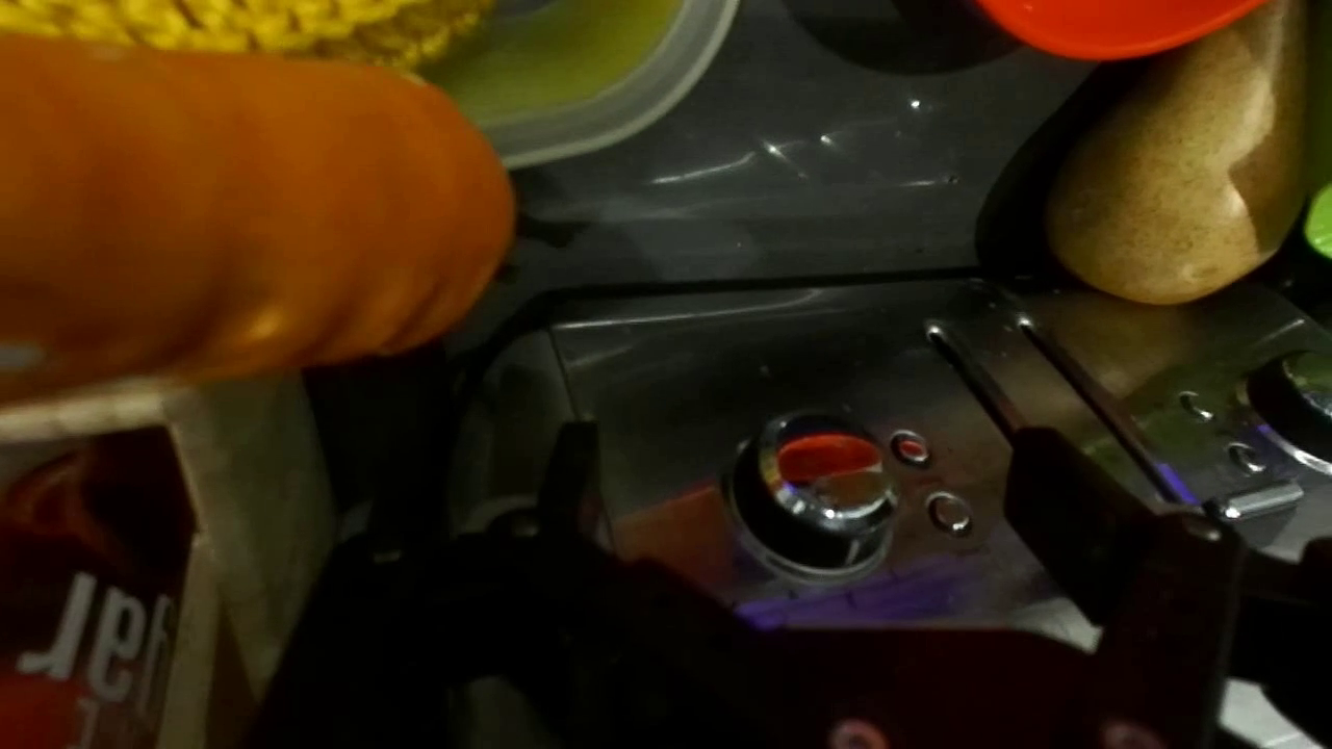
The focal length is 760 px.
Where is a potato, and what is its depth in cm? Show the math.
Pixel: (1166, 188)
Edge pixels: (1133, 88), (1290, 230)
Size in the image = √((1290 − 1133)² + (230 − 88)²) = 212 px
Physical size ≈ 6.0 cm
Depth = focal length × physical size / size in the image = 760 × 6.0 / 212 = 21.5 cm
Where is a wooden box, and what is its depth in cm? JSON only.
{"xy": [249, 519], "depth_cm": 14.2}
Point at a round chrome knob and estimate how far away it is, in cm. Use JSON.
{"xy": [821, 483], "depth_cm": 15.8}
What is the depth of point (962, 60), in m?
0.222
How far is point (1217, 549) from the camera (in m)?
0.111
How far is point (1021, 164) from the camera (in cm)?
25.4
